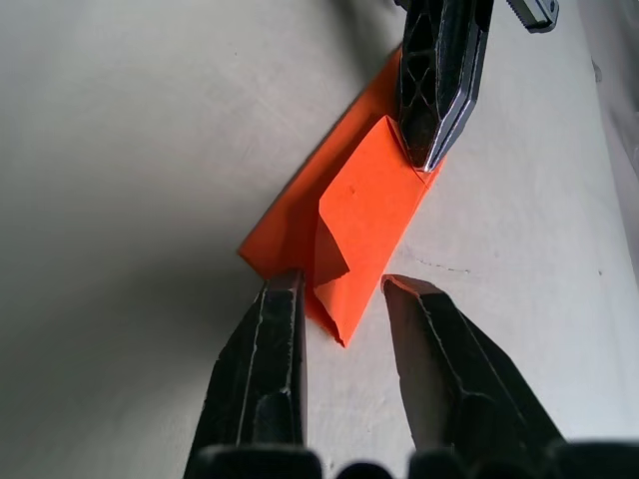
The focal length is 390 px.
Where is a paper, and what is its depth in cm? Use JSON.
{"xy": [335, 225], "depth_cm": 12.4}
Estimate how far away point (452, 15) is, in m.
0.14
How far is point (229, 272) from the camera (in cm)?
10.3
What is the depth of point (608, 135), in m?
0.34
